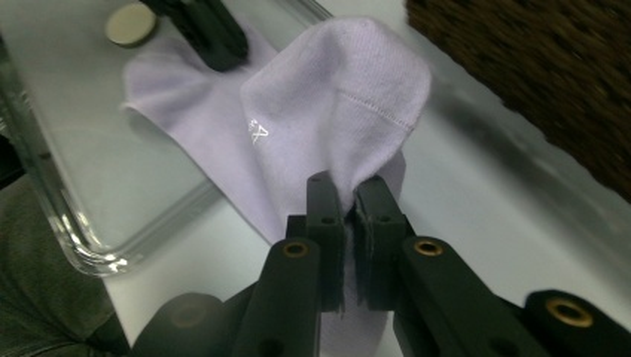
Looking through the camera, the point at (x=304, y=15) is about 21.0 centimetres away.
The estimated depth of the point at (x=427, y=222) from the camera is 15.5 centimetres.
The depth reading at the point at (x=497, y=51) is 15.4 centimetres.
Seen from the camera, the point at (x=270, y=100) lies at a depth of 10.7 centimetres.
